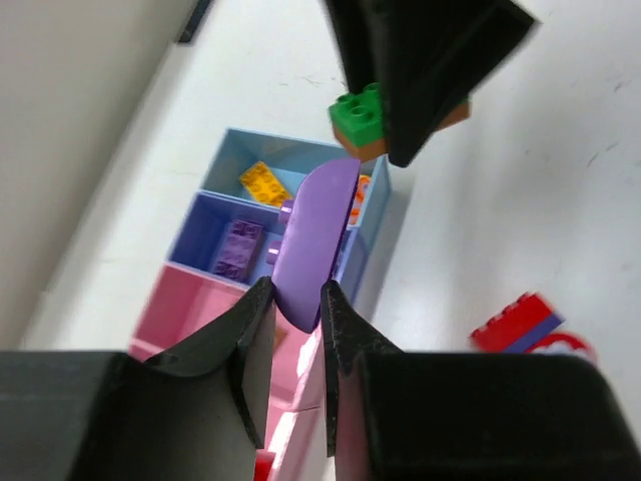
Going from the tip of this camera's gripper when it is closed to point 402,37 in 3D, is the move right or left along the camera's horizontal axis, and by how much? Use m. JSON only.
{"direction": "right", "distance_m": 0.039}

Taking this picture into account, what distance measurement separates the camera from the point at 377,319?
1.209 ft

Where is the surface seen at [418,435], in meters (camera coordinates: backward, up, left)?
(-0.034, -0.017, -0.009)

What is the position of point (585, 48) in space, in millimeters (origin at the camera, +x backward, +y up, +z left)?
(-405, 203, -283)

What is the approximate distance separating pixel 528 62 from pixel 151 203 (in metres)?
0.462

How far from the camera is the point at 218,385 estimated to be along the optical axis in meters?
0.073

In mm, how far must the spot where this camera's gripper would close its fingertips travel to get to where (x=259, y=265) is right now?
270

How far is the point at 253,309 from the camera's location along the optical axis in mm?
112

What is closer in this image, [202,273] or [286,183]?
[202,273]

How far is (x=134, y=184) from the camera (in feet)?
1.672

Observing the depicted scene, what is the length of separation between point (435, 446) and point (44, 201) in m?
0.562

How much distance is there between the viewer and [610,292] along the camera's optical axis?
324mm

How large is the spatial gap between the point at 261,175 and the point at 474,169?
0.221 meters

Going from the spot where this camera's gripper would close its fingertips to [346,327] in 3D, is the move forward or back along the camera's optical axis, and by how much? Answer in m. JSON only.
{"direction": "back", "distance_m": 0.053}

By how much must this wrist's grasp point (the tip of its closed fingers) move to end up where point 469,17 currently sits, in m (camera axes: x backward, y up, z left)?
(-0.001, 0.104, -0.066)

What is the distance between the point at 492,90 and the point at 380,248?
211 millimetres

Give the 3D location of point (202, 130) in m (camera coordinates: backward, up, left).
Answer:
(-0.510, 0.148, 0.143)

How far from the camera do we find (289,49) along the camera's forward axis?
0.518 m

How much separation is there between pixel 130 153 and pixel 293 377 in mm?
374

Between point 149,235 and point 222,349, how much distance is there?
432 millimetres

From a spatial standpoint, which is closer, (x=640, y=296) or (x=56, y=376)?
(x=56, y=376)

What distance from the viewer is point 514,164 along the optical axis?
1.255 feet

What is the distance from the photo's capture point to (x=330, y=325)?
0.102 meters

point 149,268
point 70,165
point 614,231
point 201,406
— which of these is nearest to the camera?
point 201,406

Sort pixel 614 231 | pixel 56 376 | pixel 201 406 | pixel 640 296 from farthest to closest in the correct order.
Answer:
pixel 614 231 > pixel 640 296 > pixel 201 406 > pixel 56 376

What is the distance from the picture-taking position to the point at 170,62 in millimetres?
574
